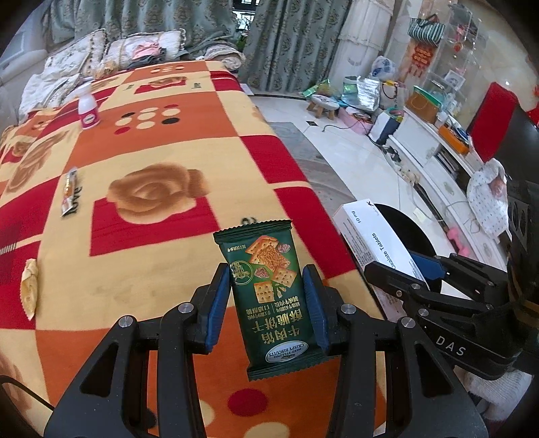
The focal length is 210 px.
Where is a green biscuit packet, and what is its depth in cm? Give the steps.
Location: (270, 286)
Edges: (235, 306), (303, 289)
Span in pixels = √((303 − 235)² + (306 − 289)²) = 70 px
True span ≈ 3.7 cm
Distance from the camera = focal length × true span / span in pixels = 210 × 3.7 / 70 = 11.1 cm
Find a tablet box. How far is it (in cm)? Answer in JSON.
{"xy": [374, 243], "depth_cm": 13.8}
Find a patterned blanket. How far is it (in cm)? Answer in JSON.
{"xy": [162, 148], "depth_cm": 30.0}
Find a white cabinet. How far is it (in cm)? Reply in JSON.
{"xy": [435, 148], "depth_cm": 111.6}
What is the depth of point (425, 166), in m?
1.243
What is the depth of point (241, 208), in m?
0.256
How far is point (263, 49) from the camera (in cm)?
156.3
